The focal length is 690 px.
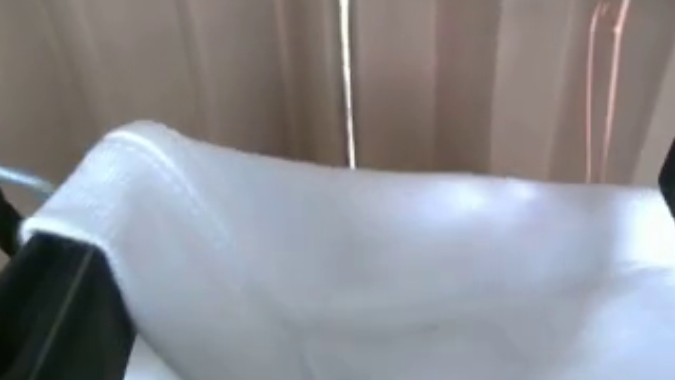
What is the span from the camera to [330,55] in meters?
0.910

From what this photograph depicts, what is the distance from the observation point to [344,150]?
1017 millimetres

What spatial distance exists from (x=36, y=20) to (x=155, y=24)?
0.182 meters

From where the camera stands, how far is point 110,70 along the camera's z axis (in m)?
1.024

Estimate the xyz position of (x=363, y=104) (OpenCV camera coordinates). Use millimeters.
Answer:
(37, -118, 953)

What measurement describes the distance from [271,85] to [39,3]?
1.116ft

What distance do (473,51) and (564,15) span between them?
0.121m

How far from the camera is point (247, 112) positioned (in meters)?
1.025

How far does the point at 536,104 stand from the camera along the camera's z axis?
926mm

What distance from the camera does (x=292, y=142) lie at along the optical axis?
1058mm

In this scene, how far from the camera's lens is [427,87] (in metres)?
0.959

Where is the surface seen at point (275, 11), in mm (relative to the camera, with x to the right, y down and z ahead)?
(-81, -234, 910)

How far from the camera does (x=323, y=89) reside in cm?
95.7

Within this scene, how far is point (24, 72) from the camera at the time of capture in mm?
1072

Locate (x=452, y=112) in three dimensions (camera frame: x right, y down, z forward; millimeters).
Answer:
(163, -109, 969)

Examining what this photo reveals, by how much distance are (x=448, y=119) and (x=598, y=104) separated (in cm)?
20.5
